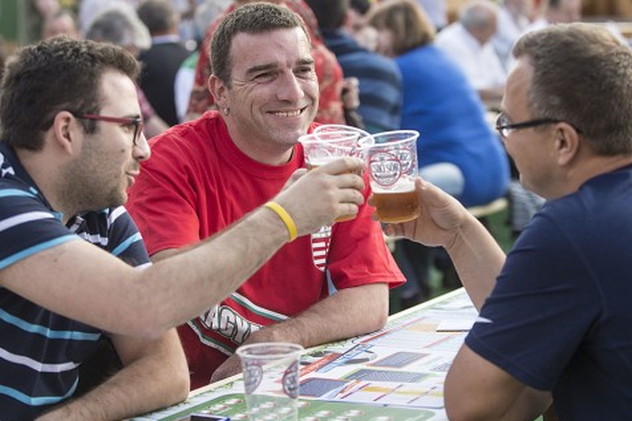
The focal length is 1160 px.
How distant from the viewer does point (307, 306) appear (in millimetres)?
3079

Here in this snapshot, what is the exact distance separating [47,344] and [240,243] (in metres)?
0.45

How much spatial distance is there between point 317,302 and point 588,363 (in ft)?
3.23

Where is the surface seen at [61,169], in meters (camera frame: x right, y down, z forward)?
(-0.52, -0.08, 2.35)

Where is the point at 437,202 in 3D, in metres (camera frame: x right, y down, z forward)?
(0.29, -0.02, 2.76)

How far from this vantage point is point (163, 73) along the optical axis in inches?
278

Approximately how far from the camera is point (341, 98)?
5157 millimetres

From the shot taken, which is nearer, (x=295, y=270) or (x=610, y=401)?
(x=610, y=401)

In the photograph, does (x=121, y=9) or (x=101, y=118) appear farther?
(x=121, y=9)

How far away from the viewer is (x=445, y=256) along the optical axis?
6855 millimetres

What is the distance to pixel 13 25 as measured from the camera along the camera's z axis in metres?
18.8

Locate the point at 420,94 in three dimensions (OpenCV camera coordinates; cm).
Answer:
(57, -63, 629)

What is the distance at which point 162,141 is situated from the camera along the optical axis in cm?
305

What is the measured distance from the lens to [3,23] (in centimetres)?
1891

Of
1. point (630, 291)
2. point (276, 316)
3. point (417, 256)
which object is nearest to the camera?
point (630, 291)

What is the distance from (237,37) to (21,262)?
1.12 meters

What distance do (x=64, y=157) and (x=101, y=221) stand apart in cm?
21

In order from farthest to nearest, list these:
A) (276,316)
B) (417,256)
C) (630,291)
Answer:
(417,256) > (276,316) > (630,291)

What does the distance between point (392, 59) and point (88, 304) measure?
4.55 metres

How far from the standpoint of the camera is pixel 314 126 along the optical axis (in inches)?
125

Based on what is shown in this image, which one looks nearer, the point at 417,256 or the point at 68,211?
the point at 68,211

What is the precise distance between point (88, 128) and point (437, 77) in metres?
4.12

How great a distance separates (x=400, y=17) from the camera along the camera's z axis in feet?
20.6
